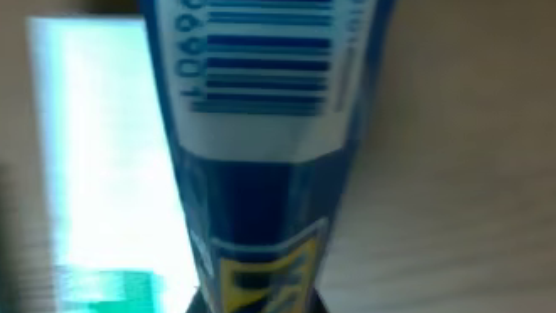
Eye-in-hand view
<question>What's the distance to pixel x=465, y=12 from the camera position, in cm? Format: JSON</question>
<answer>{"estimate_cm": 18.6}</answer>
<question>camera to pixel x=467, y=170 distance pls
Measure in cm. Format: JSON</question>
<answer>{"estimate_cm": 20.4}</answer>
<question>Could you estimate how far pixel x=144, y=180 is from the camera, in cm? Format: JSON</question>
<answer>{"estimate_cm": 17.5}</answer>
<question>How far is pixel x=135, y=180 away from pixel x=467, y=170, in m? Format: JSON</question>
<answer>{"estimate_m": 0.118}</answer>
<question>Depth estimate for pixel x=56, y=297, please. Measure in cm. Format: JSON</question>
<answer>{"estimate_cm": 22.0}</answer>
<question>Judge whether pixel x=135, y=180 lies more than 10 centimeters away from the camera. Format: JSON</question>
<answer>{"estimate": true}</answer>
